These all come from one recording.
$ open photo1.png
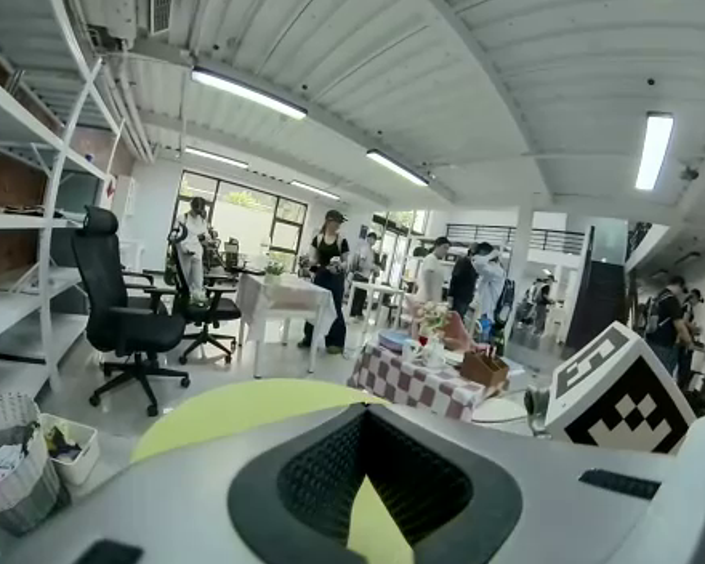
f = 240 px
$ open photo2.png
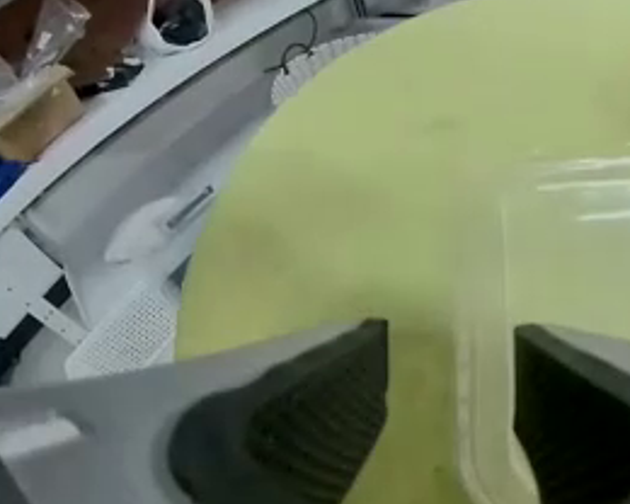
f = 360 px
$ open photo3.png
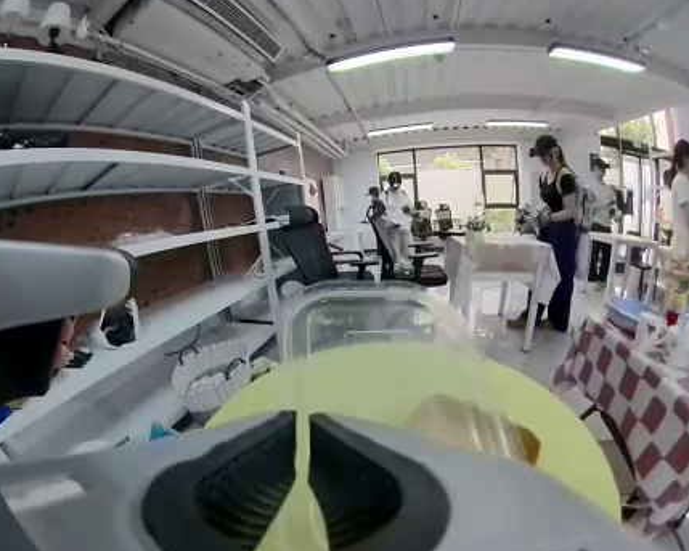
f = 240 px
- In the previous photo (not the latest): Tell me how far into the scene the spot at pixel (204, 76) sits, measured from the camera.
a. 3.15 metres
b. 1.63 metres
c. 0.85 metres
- b.
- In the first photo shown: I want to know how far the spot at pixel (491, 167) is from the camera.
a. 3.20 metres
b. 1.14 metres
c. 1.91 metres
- a.
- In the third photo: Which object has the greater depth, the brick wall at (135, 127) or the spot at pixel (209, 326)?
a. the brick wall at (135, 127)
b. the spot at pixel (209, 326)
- b.
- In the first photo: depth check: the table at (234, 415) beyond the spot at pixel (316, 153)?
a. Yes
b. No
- b.
